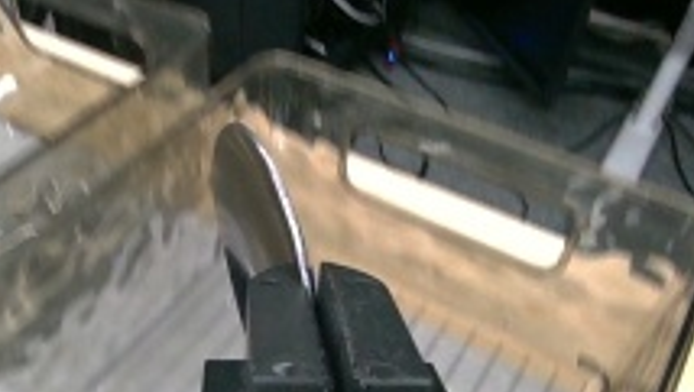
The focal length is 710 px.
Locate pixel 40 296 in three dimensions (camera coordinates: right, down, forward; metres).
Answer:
(-0.102, 0.033, 0.221)

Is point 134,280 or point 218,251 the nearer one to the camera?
point 134,280

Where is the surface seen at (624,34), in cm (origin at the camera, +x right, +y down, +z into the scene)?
(65.2, -38.2, 185.6)

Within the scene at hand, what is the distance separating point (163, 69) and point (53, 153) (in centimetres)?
5.6

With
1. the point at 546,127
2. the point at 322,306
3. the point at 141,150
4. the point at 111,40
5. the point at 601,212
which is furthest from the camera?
the point at 546,127

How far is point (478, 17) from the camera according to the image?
157.2 centimetres

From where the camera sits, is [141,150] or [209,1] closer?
[141,150]

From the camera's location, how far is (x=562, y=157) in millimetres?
226

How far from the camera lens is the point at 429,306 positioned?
26.7 centimetres

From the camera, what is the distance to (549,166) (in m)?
0.23

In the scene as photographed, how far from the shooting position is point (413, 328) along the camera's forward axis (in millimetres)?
261

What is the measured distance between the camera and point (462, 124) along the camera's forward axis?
0.767 feet

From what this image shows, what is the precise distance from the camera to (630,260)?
228mm

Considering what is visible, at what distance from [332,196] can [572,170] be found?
0.09 m

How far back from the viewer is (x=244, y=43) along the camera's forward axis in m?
1.38

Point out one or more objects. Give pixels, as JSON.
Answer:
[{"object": "shiny metal spoon", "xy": [257, 208]}]

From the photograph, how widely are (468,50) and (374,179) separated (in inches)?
58.79
